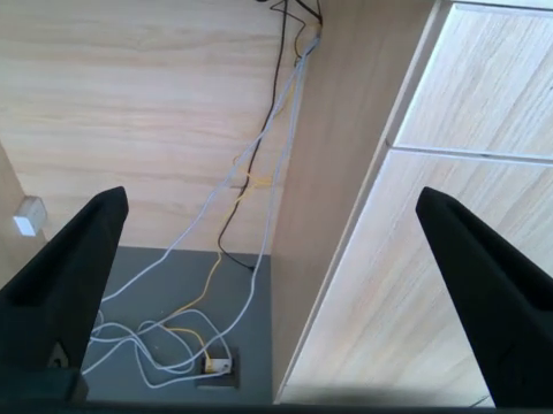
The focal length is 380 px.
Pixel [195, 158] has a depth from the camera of 1010 millimeters.
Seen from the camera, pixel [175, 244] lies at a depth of 1245 millimeters.
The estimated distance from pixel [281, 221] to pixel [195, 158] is 285 millimeters.
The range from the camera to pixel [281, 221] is 1067 millimeters.
